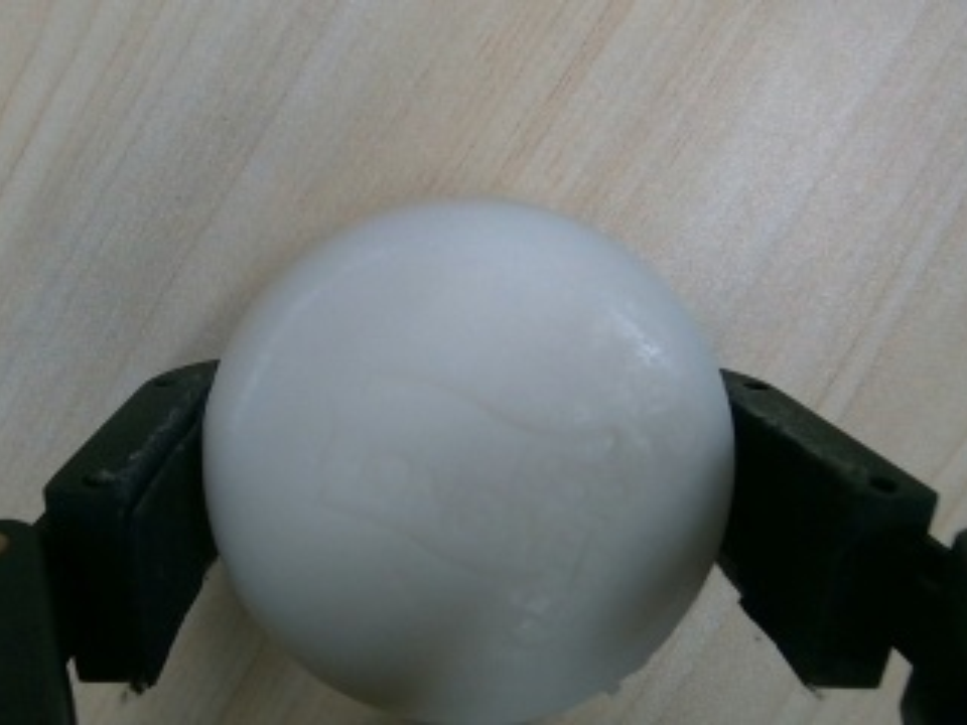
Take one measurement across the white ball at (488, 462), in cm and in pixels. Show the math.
Real size: about 6.1 cm
Endpoints: (206, 462), (732, 462)
Size in pixels = 732 - 206 = 526 px
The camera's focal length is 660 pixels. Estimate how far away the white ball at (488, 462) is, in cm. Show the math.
Distance from the camera = focal length * real size / size in pixels = 660 * 6.1 / 526 = 7.7 cm
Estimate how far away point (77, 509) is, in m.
0.064
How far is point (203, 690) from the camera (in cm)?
11.2
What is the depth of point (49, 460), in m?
0.110
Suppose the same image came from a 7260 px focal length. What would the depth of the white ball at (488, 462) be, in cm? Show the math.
Distance from the camera = focal length * real size / size in pixels = 7260 * 6.1 / 526 = 84.2 cm
